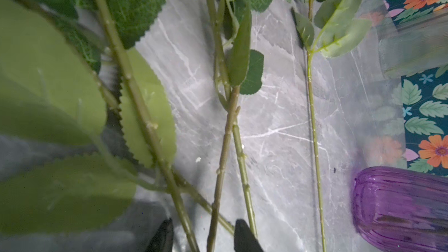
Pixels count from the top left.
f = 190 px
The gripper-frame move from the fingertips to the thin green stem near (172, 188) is 1.5 cm to the left, 2.4 cm up and 0.5 cm forward.
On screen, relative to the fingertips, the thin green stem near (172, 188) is higher.
